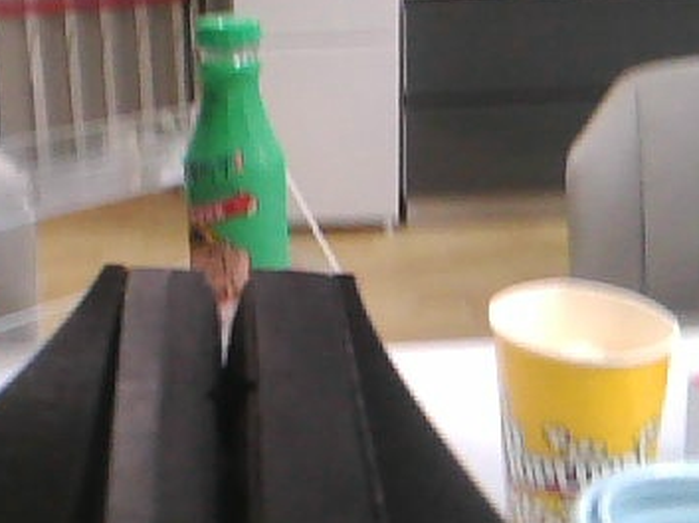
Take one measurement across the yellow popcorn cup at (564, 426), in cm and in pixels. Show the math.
True span ≈ 10.0 cm
Endpoints: (502, 432), (660, 417)
Span in pixels = √((660 - 502)² + (432 - 417)²) = 159 px
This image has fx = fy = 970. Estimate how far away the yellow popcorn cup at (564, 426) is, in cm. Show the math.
Depth = focal length · true span / span in pixels = 970 · 10.0 / 159 = 61.0 cm
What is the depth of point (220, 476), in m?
0.082
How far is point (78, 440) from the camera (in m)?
0.079
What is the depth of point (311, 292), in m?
0.107
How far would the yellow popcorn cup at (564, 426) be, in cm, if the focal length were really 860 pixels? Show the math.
Depth = focal length · true span / span in pixels = 860 · 10.0 / 159 = 54.1 cm
